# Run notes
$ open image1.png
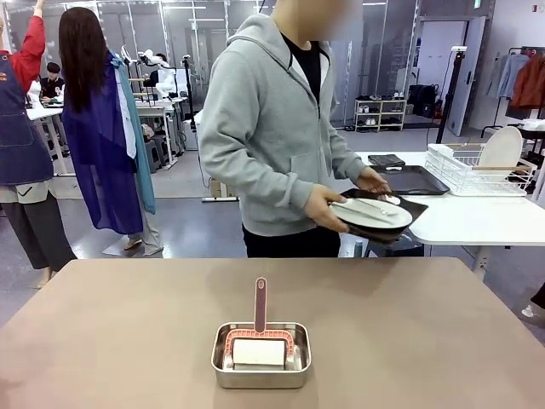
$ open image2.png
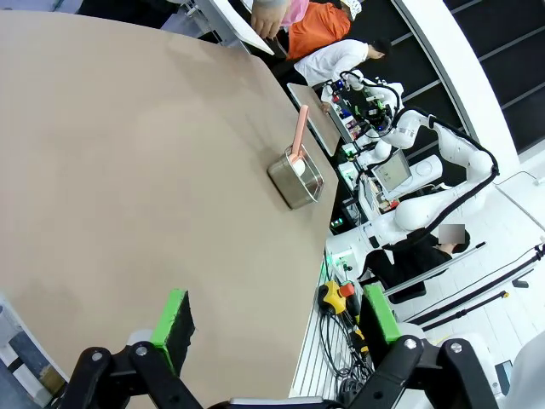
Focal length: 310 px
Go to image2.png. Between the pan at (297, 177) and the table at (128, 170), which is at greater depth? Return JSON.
{"estimate": "pan"}
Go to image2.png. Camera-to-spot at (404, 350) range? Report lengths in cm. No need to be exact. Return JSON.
{"estimate_cm": 9}
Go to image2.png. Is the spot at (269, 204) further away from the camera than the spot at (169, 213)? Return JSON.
{"estimate": true}
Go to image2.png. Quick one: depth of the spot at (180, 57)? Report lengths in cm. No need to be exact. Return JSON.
{"estimate_cm": 54}
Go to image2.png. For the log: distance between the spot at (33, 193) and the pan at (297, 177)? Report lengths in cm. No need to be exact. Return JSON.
{"estimate_cm": 47}
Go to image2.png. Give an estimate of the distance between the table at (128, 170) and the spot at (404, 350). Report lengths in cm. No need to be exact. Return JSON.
{"estimate_cm": 31}
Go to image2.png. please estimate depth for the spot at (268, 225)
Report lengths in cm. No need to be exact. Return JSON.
{"estimate_cm": 53}
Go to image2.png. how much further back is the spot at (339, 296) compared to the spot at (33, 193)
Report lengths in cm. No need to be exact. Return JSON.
{"estimate_cm": 69}
